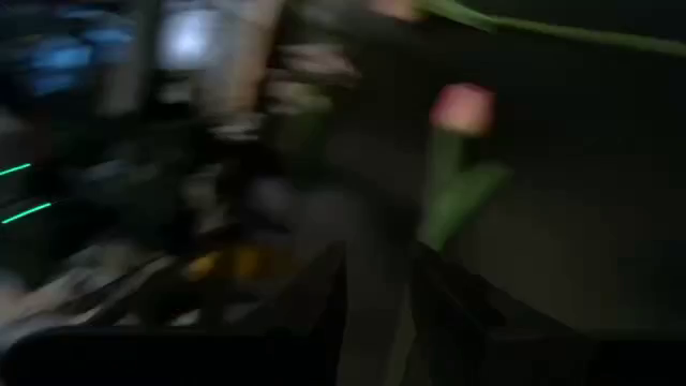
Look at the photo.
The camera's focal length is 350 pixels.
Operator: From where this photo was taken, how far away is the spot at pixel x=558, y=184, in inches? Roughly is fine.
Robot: Depth: 10in.
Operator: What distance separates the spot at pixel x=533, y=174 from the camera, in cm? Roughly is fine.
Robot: About 28cm.
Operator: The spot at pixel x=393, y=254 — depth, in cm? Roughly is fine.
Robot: Its depth is about 38cm.
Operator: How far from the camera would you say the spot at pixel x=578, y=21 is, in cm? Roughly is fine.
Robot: 27cm.
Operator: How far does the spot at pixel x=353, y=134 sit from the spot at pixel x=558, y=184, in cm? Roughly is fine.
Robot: roughly 25cm
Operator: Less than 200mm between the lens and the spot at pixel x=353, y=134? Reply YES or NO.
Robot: NO
